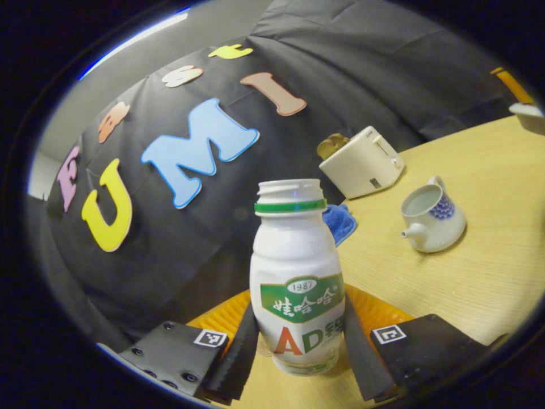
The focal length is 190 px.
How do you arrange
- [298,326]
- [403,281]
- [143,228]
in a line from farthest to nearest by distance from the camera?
[143,228]
[403,281]
[298,326]

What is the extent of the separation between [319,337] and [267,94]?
2.480ft

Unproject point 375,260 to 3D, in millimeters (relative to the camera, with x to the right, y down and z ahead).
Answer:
(157, 99, 235)

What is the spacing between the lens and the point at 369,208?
40.8 centimetres

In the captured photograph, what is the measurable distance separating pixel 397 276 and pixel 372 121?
0.702 meters

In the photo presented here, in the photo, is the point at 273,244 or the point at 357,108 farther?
the point at 357,108

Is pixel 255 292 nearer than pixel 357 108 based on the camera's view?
Yes

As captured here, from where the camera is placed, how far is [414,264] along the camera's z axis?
6.31 inches

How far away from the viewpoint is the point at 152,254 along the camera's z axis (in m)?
0.493

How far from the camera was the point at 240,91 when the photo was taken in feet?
1.840

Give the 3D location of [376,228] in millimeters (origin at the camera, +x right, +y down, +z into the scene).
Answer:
(202, 53, 309)

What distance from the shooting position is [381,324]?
0.208ft

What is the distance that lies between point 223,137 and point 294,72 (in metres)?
0.486

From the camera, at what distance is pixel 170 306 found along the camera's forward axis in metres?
0.489

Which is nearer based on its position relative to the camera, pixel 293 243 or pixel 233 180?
pixel 293 243

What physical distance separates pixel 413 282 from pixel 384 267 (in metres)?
0.065

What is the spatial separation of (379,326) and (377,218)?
321 millimetres

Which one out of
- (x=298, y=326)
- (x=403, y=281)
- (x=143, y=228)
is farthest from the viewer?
(x=143, y=228)

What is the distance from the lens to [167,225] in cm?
50.6

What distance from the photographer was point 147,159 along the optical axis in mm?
507

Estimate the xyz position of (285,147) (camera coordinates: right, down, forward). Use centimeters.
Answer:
(4.0, -21.1, 56.8)

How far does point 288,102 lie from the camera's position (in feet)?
1.916
